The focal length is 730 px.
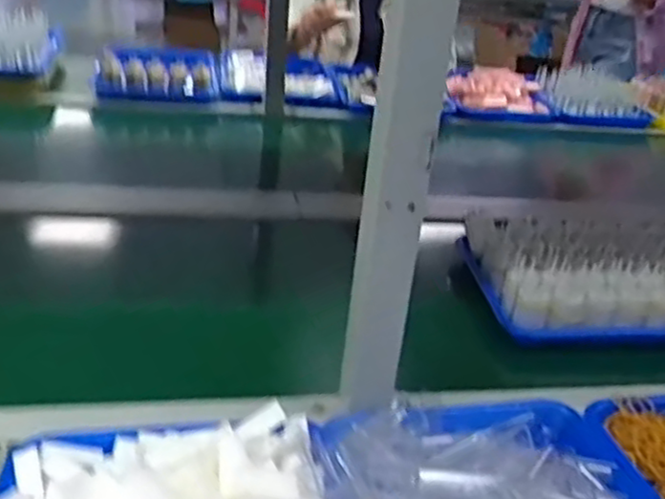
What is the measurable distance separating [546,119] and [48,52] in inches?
41.91

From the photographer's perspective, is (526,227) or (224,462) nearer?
(224,462)

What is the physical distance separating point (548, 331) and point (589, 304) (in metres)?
0.060

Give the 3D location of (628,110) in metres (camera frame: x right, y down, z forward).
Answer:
(0.724, -0.340, 1.746)

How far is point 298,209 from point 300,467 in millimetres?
528

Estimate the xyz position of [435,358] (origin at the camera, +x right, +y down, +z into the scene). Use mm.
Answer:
(132, 141, 927)

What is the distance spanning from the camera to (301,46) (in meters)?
1.730

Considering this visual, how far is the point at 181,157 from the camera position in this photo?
4.666 feet

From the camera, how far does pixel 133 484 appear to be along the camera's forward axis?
0.470m

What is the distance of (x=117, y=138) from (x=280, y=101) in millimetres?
335

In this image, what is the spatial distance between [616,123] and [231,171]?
80.1 centimetres

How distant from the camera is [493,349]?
2.855ft

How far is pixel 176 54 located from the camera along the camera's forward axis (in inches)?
54.09

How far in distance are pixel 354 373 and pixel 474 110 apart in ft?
3.158

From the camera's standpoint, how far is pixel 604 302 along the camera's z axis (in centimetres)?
80.5

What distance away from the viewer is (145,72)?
4.478 ft

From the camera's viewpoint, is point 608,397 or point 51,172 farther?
point 51,172

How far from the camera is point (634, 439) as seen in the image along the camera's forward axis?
2.096 feet

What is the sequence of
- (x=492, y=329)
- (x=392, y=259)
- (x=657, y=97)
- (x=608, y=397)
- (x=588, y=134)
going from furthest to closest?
(x=657, y=97), (x=588, y=134), (x=492, y=329), (x=608, y=397), (x=392, y=259)

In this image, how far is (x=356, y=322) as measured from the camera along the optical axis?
63.9cm

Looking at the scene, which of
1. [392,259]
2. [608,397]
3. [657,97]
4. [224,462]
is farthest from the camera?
[657,97]

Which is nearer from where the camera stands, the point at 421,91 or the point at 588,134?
the point at 421,91

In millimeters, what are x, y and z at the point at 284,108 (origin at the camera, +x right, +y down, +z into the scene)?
(-96, -281, 1454)
